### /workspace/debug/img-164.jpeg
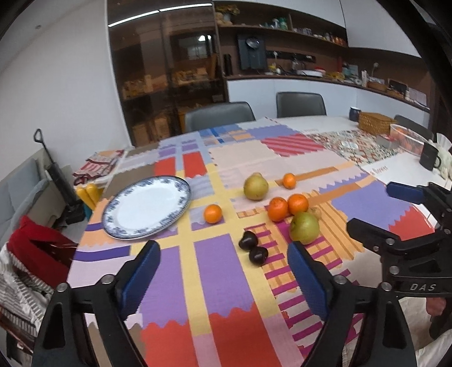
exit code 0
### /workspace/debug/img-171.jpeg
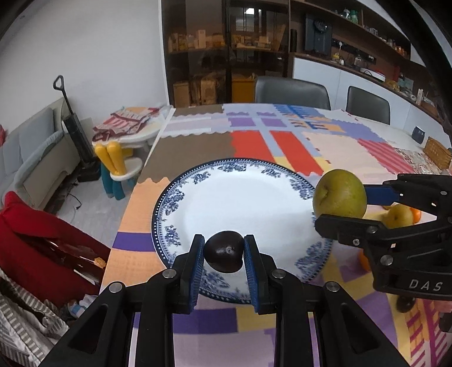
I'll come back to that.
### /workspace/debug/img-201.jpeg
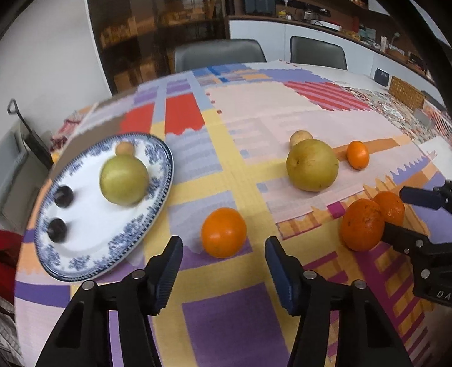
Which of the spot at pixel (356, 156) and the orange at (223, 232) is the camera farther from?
The spot at pixel (356, 156)
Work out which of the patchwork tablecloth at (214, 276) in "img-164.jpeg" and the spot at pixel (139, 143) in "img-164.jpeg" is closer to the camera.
The patchwork tablecloth at (214, 276) in "img-164.jpeg"
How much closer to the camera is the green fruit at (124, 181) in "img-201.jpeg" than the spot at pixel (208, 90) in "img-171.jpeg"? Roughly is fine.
1.07 m
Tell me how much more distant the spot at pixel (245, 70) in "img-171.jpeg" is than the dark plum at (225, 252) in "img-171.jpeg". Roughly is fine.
1.10 m
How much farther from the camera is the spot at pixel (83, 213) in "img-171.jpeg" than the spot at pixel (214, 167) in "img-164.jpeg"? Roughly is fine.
0.64 m
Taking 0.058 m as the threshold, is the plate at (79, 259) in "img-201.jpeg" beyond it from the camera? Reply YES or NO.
YES
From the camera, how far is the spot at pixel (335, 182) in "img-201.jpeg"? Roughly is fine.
0.17 m
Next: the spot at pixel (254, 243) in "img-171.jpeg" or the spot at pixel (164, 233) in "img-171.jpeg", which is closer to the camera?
The spot at pixel (254, 243) in "img-171.jpeg"
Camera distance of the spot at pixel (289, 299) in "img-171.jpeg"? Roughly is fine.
0.06 m
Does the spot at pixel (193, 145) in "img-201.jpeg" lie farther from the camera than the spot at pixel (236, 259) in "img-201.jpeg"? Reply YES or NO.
YES
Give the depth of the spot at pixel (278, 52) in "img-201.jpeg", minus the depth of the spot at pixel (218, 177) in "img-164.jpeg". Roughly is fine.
0.53 m
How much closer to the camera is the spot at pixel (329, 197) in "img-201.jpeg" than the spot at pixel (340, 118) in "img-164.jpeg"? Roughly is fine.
0.78 m
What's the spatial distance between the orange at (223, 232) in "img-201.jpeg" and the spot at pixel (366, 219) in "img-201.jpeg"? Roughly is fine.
0.10 m
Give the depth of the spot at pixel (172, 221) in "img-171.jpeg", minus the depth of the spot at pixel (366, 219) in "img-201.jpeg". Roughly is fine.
0.10 m
